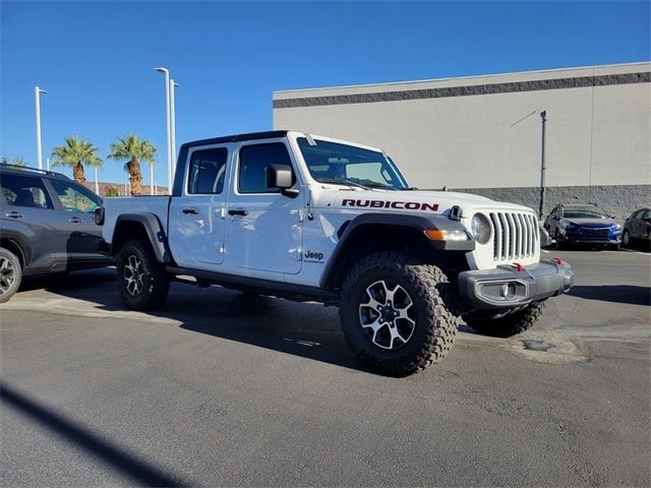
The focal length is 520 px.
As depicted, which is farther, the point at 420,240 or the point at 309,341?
the point at 309,341

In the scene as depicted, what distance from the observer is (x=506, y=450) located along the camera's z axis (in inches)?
114

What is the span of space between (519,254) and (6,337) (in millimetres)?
5110

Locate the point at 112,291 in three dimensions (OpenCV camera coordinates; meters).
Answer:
(-3.39, 0.75, 8.23)

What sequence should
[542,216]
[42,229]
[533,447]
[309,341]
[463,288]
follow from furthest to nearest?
[542,216] > [42,229] > [309,341] > [463,288] > [533,447]

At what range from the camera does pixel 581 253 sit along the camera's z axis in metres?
15.2

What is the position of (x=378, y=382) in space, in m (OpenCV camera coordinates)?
(0.41, 1.06, 3.95)

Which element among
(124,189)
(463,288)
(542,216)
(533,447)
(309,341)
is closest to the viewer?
(533,447)

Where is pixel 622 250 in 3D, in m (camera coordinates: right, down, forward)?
(9.34, 0.21, 16.28)

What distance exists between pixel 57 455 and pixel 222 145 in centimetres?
362

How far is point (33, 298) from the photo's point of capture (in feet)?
24.6

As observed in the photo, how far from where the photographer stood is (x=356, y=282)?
4152mm

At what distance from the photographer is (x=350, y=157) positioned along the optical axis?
5402 millimetres

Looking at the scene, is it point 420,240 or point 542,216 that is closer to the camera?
point 420,240

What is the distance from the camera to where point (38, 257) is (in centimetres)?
744

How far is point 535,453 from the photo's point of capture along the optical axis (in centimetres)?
287

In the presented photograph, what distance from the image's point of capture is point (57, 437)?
3.08m

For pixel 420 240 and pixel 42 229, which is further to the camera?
pixel 42 229

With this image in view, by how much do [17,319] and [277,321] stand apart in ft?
10.1

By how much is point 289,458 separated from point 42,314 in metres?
4.89

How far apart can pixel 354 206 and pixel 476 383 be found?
1678mm

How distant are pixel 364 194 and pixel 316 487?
2.43 metres

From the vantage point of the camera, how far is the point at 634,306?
6992 mm
